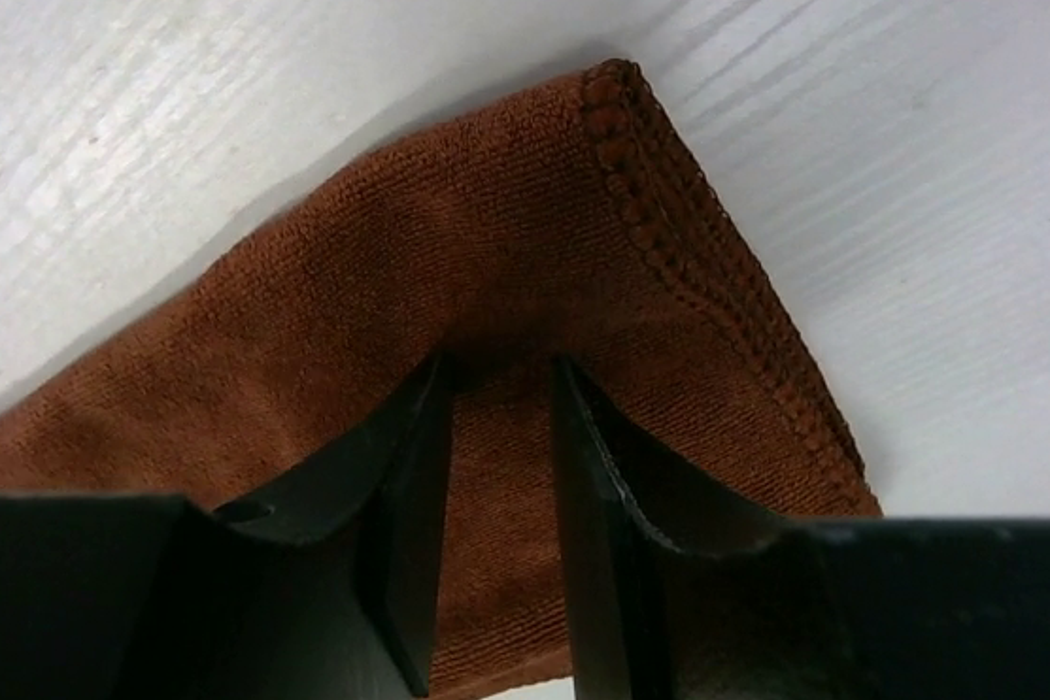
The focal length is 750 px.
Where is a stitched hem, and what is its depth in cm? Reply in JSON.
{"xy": [667, 202], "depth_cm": 12.5}
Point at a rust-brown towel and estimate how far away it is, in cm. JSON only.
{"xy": [546, 225], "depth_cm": 12.6}
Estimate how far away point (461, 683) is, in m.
0.185
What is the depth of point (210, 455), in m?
0.167
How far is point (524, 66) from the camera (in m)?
0.120
